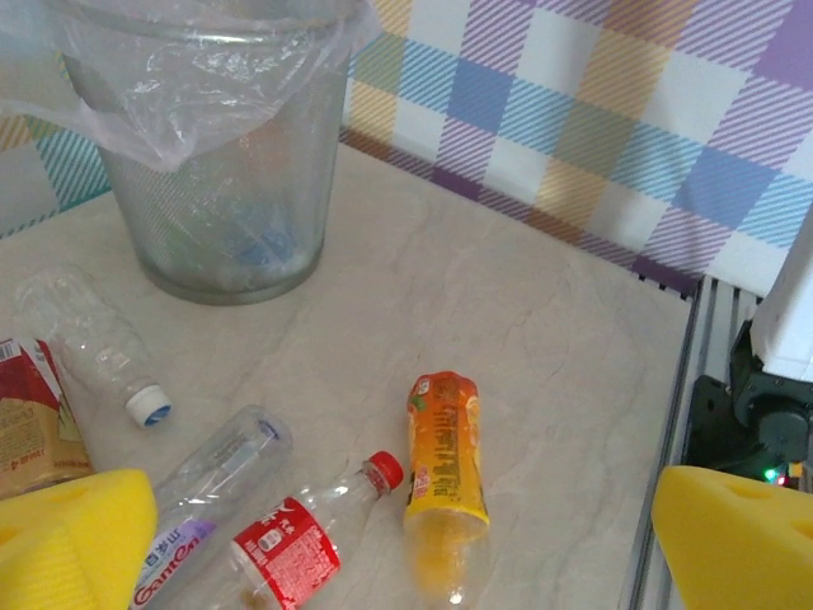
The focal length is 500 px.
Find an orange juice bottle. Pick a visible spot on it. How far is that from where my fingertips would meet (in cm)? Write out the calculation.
Where the fingertips would meet: at (403, 495), depth ≈ 9.3 cm
Orange juice bottle: at (447, 515), depth ≈ 35.2 cm
Ahead = object depth - fingertip depth = 35.2 - 9.3 = 25.9 cm
Right of the fingertips ≈ 3.4 cm
Down from the fingertips ≈ 11.2 cm
Straight-line distance = √(ahead² + right² + down²) = √(25.9² + 3.4² + 11.2²) = 28.4 cm
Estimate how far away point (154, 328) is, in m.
0.494
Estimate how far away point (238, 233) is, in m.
0.463
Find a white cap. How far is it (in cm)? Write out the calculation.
Pixel: (147, 407)
Edges: (139, 392), (159, 420)
Apparent span = √((159 - 139)² + (420 - 392)²) = 34 px
Physical span ≈ 2.8 cm
Depth = focal length × physical span / apparent span = 500 × 2.8 / 34 = 41.2 cm
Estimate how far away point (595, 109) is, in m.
0.660
